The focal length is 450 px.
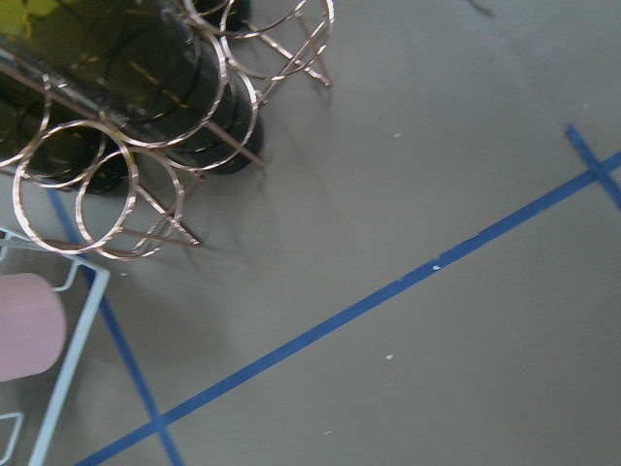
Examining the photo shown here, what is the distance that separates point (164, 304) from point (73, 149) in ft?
0.472

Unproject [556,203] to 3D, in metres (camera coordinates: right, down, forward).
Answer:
(0.182, -0.024, 0.334)

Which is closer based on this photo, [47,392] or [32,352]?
[32,352]

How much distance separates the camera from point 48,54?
8.01 inches

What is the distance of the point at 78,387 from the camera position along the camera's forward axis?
395 millimetres

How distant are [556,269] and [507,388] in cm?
9.4

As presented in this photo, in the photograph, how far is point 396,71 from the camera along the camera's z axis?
0.370m

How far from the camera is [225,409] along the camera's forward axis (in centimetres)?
36.7

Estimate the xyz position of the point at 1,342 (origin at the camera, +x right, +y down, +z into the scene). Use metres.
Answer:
(-0.202, 0.070, 0.293)

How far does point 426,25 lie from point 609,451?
345 millimetres

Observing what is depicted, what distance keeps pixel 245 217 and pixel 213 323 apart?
0.303ft

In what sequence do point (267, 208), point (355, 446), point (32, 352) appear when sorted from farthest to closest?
point (267, 208) → point (355, 446) → point (32, 352)

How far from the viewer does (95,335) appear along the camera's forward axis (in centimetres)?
39.8

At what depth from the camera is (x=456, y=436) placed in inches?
12.96

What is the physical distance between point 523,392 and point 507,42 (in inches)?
10.51

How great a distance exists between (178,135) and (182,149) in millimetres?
26

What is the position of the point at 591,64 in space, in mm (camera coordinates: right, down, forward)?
(212, -130, 340)

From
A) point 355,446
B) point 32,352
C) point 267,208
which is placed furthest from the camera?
point 267,208

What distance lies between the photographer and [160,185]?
401 mm

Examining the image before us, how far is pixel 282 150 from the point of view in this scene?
383mm

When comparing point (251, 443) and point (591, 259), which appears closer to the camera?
point (591, 259)

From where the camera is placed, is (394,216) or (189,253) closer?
(394,216)

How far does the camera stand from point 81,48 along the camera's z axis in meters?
0.207
